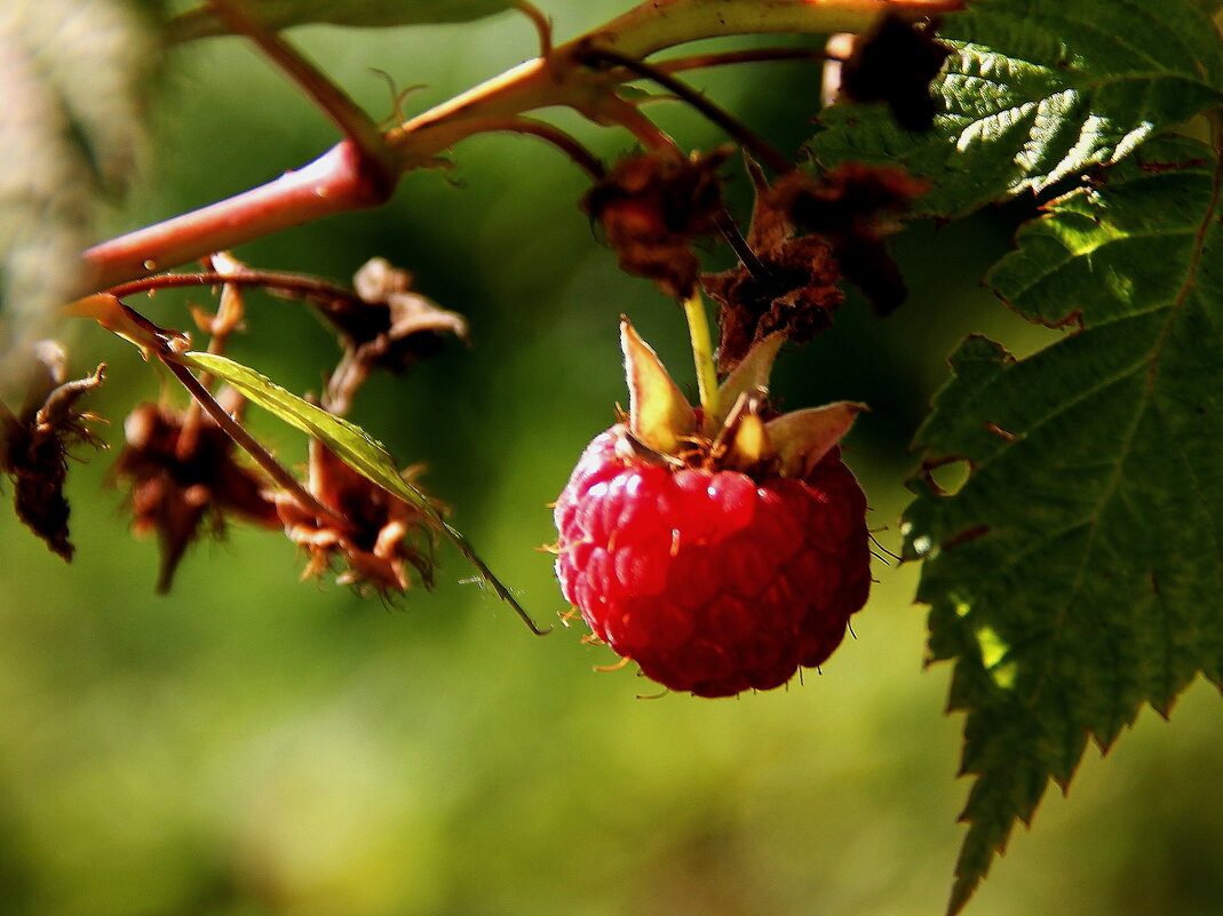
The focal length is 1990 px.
1. What's the actual width across the raspberry, in millimeters? Tell me briefly.
It measures about 17 millimeters.
2. Can you estimate how wide the thin stem @ 243,280 actually is, in millimeters? Tell me briefly.
1 millimeter or so.
3. Could you tell me how long the serrated green leaf @ 344,452 is in the real world, in millimeters? Tell me briefly.
It's about 24 millimeters long.
4. How far apart, point to point, are the withered brown bud @ 775,283 and the raspberry @ 713,551, in millimeters? Tell me briefly.
Roughly 15 millimeters.
